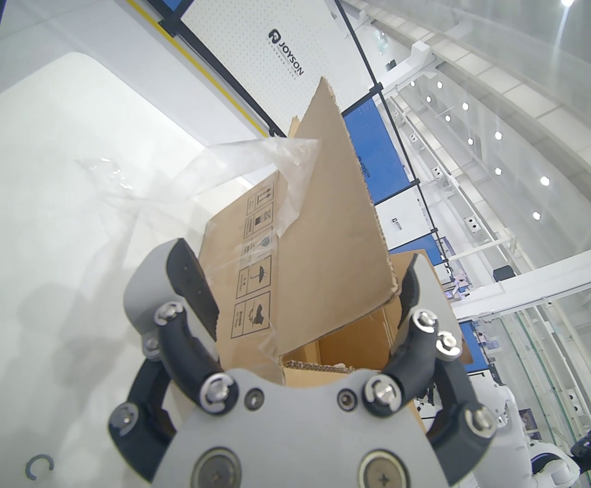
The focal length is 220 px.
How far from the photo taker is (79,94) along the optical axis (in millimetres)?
267

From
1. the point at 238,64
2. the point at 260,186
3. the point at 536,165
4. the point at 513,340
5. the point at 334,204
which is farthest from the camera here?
the point at 513,340

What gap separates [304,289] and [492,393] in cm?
51.2

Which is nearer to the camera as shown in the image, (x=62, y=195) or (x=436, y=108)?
(x=62, y=195)

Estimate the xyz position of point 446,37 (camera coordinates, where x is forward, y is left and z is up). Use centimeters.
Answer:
(452.0, -327.5, 466.6)

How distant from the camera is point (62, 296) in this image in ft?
0.619

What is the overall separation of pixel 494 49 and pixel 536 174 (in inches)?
102.55

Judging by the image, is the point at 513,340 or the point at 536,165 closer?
the point at 536,165

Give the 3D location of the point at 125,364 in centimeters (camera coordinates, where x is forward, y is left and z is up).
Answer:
(20.8, 17.4, -12.0)

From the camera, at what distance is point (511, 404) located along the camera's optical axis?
0.371 meters

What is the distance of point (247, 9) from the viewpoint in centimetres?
153.4

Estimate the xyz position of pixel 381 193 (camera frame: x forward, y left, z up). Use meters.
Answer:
(3.097, -1.133, 0.709)

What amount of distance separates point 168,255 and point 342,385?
84 mm

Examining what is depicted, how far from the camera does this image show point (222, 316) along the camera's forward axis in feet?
0.728

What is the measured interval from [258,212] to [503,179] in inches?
274.96

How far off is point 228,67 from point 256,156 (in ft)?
7.410

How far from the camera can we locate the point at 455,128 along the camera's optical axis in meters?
5.631

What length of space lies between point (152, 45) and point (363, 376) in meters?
2.149

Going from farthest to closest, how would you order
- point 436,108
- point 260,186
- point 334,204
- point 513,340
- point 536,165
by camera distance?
1. point 436,108
2. point 513,340
3. point 536,165
4. point 260,186
5. point 334,204

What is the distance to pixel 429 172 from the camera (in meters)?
5.909

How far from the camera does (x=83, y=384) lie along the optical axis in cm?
17.7

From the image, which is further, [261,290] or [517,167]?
[517,167]

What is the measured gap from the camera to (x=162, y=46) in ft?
4.769
